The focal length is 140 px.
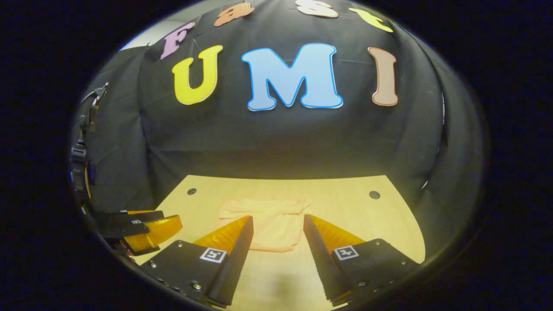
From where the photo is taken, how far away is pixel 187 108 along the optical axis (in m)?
0.380

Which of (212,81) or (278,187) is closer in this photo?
(212,81)

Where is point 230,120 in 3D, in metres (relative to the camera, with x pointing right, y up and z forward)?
(-0.152, 0.141, 0.415)

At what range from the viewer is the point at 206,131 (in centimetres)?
43.4

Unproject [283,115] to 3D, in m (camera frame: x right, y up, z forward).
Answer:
(0.017, 0.148, 0.398)

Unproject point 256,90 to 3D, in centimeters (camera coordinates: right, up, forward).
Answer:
(-6.2, 23.1, 36.2)

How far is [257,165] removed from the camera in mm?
512

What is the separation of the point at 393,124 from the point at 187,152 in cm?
79.6

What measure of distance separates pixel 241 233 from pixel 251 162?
1.340 feet

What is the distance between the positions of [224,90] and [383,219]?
2.266 ft

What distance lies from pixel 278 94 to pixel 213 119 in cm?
23.2

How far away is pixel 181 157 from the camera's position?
1.613 ft

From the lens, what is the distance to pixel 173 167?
52.2cm

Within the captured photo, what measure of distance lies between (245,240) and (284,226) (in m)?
0.286

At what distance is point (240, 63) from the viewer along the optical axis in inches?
12.14

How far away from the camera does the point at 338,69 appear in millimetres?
299

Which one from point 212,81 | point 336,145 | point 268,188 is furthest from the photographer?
point 268,188

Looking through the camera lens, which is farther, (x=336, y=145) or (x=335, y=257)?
(x=336, y=145)

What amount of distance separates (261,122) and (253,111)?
45 mm

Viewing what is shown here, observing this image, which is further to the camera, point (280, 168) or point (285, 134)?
point (280, 168)

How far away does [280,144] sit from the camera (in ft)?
1.493

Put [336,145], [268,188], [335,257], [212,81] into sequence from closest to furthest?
[335,257] < [212,81] < [336,145] < [268,188]

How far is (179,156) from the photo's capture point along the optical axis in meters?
0.489
